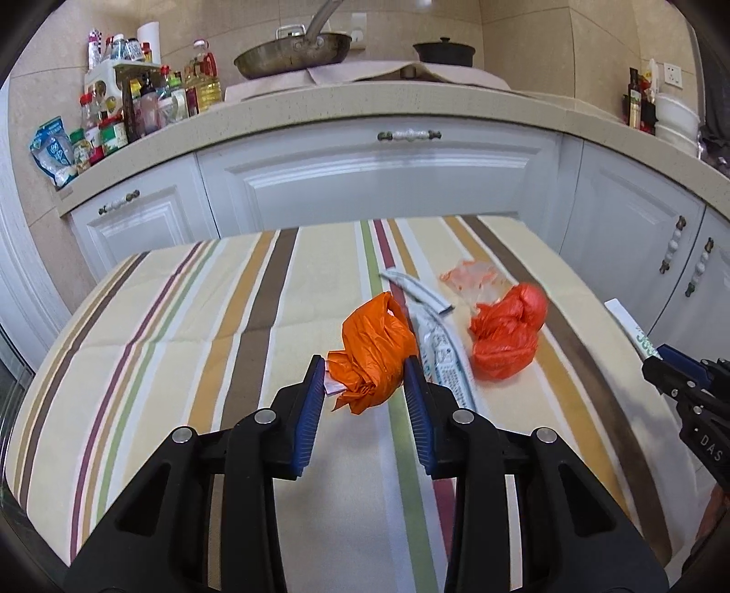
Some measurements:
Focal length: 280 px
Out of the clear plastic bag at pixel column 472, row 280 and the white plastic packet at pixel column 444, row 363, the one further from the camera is the clear plastic bag.
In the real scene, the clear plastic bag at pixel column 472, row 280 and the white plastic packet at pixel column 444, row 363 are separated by 10 centimetres, point to point.
